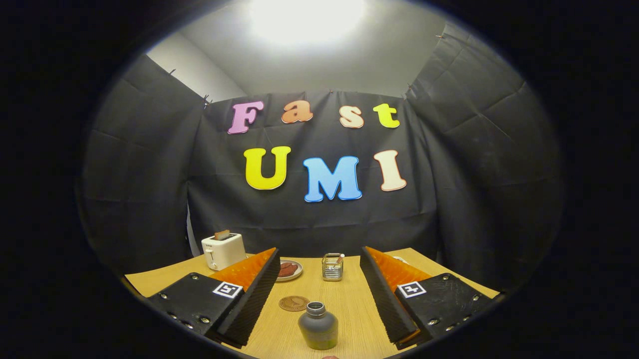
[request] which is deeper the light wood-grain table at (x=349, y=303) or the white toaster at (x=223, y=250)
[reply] the white toaster
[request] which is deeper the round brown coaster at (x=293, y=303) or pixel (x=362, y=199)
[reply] pixel (x=362, y=199)
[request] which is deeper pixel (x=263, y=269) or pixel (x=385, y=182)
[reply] pixel (x=385, y=182)
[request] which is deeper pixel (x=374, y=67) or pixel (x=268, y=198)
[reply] pixel (x=374, y=67)
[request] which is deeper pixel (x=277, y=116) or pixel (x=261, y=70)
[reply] pixel (x=261, y=70)
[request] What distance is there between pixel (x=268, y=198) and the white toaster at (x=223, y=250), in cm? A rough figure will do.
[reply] 47 cm
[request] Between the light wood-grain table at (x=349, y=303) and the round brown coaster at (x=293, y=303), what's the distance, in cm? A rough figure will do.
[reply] 15 cm
